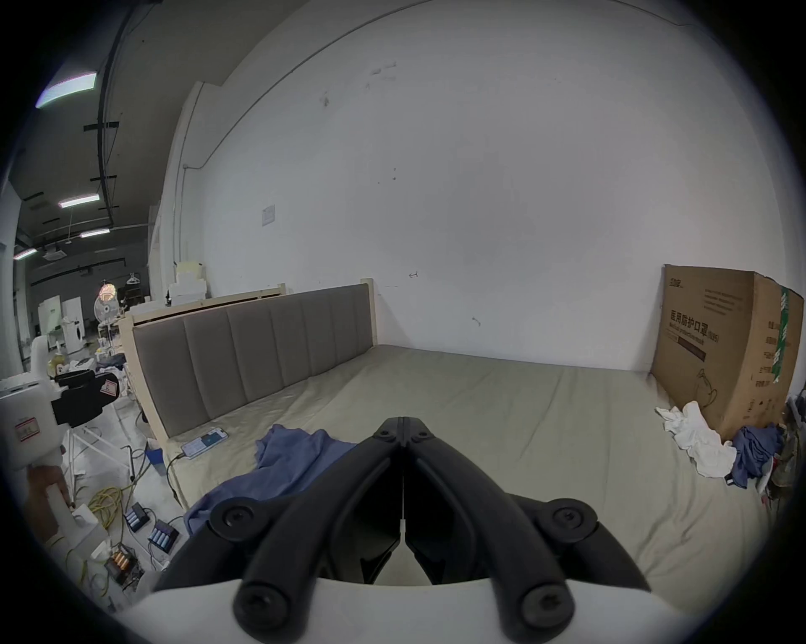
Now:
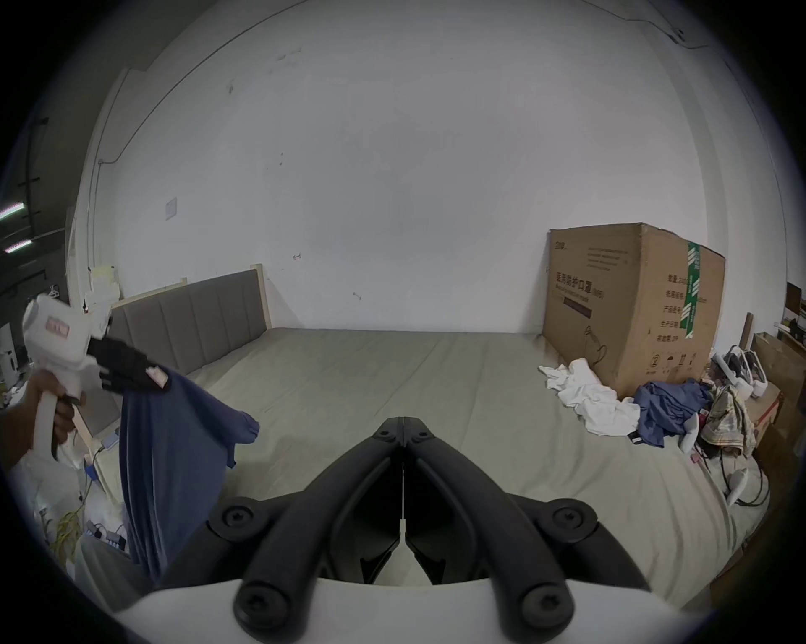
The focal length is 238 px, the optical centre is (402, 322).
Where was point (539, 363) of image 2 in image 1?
[655, 404]
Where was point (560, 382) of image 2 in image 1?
[675, 424]
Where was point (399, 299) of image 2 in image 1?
[521, 328]
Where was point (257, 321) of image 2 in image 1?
[365, 336]
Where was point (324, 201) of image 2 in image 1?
[445, 220]
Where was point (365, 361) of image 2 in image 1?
[494, 393]
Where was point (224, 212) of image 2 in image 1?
[331, 223]
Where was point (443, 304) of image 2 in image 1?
[564, 336]
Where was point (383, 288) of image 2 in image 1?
[505, 315]
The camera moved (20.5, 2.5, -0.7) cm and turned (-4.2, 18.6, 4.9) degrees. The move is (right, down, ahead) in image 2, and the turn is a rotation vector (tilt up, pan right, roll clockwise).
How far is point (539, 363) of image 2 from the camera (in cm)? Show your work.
Match in image 1: (655, 404)
Lens distortion: too large to triangulate
Depth ≈ 76.6 cm
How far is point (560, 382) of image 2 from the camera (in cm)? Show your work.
Match in image 1: (675, 424)
Lens distortion: too large to triangulate
Depth ≈ 60.7 cm
